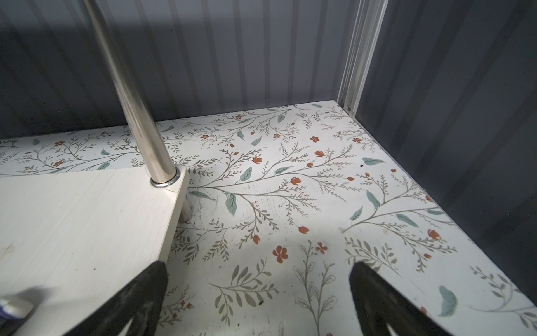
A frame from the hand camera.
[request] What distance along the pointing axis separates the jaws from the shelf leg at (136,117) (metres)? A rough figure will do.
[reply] About 0.09 m along the axis.
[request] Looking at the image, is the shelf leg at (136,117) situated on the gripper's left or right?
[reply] Confirmed: left.
